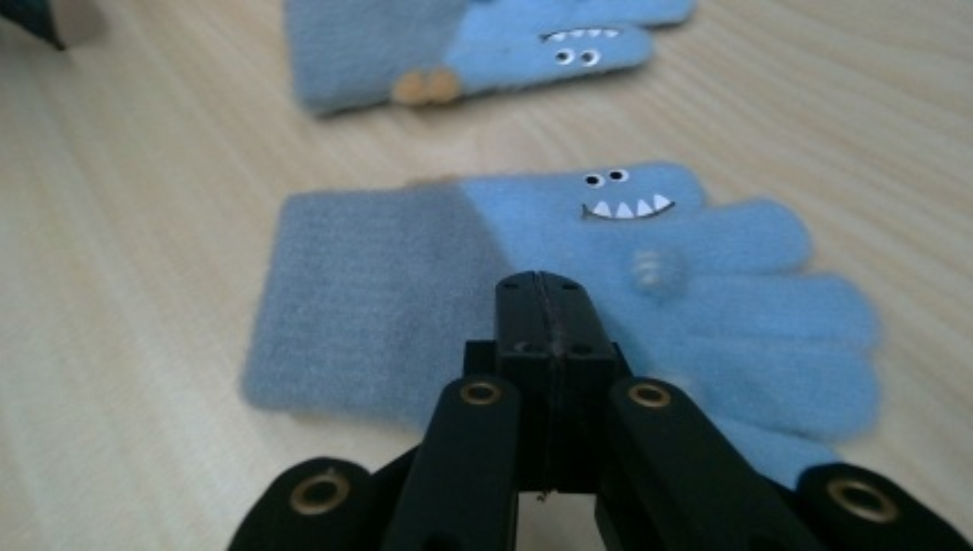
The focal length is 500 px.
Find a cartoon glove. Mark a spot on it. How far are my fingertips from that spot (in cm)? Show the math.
Where the fingertips would meet: at (525, 304), depth ≈ 11.2 cm
Cartoon glove: at (756, 331), depth ≈ 11.6 cm
Ahead = object depth − fingertip depth = 11.6 − 11.2 = 0.4 cm
Right of the fingertips ≈ 5.4 cm
Down from the fingertips ≈ 0.7 cm
Total distance = √(ahead² + right² + down²) = √(0.4² + 5.4² + 0.7²) = 5.5 cm
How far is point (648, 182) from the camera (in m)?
0.136
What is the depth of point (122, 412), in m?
0.118
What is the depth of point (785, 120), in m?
0.142
